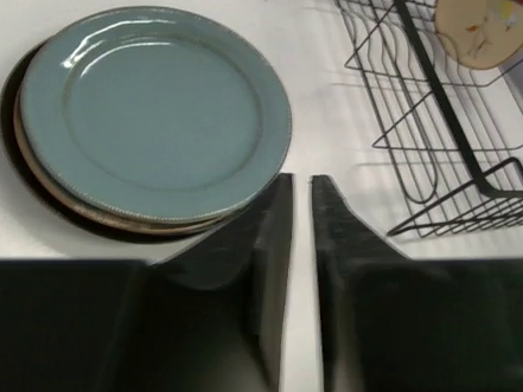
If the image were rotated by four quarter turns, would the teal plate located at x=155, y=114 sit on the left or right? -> Left
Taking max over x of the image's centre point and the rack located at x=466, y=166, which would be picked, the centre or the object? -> The object
